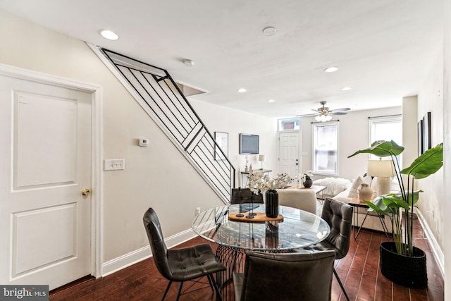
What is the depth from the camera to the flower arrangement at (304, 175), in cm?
467.6
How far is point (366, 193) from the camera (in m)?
3.691
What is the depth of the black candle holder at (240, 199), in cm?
266.0
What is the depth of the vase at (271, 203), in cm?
222.3
